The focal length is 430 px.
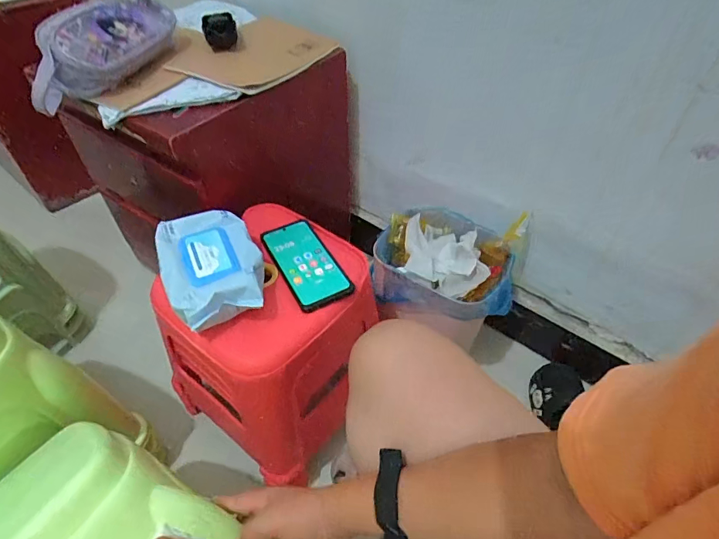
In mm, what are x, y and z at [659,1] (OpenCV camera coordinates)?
(314, -280, 454)

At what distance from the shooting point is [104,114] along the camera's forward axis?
2.046 feet

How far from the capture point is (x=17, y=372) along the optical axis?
1.671ft

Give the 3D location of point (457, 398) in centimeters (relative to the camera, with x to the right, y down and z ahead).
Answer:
(9.0, 11.8, 39.8)

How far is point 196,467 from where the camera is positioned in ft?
2.51

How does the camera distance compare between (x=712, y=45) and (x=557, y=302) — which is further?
(x=557, y=302)

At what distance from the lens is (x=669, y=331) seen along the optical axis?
2.467ft

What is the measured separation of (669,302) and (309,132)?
2.351ft

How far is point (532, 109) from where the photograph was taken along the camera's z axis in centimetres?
60.7

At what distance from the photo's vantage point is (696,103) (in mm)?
565

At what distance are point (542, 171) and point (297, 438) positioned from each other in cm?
58.5

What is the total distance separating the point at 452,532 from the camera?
345 millimetres

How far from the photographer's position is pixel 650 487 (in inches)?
9.45

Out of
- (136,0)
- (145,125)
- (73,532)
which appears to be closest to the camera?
(73,532)

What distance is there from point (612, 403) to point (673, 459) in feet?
0.23

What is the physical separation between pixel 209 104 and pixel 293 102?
18.3cm

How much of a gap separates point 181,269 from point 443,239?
19.27 inches

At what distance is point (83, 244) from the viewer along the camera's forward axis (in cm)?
136.1

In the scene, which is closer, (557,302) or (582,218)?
(582,218)

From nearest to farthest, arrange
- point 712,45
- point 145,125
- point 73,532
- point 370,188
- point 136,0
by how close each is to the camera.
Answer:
point 73,532 → point 712,45 → point 145,125 → point 136,0 → point 370,188

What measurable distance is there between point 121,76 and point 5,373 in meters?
0.43

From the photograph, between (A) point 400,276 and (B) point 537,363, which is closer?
(A) point 400,276

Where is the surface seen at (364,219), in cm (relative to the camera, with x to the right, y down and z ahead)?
(1.4, -12.9, 111.9)
